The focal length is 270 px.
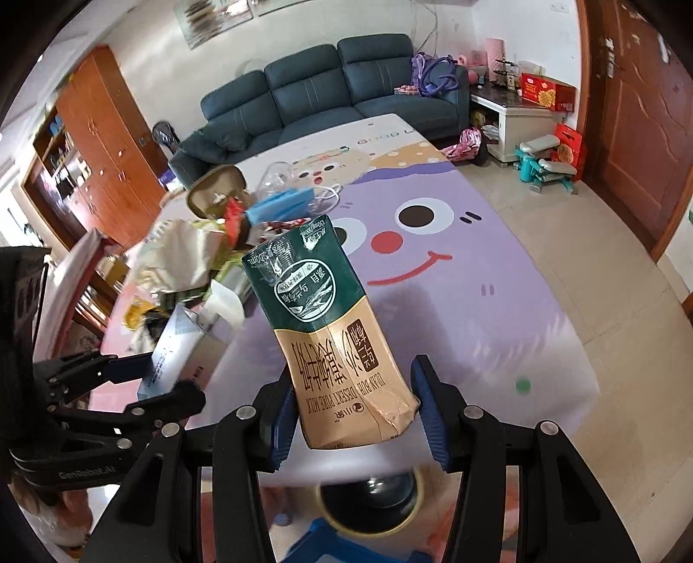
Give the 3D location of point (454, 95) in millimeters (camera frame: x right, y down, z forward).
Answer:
(644, -1322, 1340)

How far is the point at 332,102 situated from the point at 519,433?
222.6 cm

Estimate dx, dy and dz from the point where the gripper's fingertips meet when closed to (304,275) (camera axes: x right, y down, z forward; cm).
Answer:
(-2.8, -4.6, 0.4)

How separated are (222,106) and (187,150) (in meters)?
0.554

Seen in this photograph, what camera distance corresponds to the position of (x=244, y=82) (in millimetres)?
1496

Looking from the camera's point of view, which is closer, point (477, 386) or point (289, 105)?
point (477, 386)

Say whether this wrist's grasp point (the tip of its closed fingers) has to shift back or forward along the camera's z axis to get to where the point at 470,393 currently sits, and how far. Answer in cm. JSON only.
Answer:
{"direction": "forward", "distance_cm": 4.9}

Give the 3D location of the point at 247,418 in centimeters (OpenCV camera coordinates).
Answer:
(-3.5, 4.0, 7.4)

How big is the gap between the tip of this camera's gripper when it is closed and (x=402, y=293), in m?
0.128

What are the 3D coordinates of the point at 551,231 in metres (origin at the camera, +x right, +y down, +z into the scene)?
(1.003, -0.322, 1.099)

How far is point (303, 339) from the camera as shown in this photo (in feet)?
0.398

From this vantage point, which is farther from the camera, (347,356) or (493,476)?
(347,356)

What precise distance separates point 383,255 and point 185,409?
230mm

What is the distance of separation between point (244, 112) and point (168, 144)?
1.091m

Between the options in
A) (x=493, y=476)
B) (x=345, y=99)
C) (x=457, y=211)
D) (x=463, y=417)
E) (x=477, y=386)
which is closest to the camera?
(x=493, y=476)

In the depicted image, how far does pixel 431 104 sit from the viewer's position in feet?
4.548

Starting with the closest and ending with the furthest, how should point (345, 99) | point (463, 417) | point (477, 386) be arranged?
1. point (463, 417)
2. point (477, 386)
3. point (345, 99)

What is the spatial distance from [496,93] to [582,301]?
4.994 ft

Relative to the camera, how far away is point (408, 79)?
1.544m

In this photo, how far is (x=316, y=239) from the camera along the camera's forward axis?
0.456 feet

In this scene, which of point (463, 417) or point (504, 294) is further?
point (504, 294)

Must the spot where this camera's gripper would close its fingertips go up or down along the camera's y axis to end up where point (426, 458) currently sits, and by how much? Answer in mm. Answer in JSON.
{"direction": "down", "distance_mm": 82}

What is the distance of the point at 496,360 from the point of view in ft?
0.614

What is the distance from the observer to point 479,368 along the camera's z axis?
0.187 meters

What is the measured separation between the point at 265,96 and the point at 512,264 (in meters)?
2.247

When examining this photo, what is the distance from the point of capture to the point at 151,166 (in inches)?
71.61

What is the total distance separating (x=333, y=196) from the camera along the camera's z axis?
36.1 cm
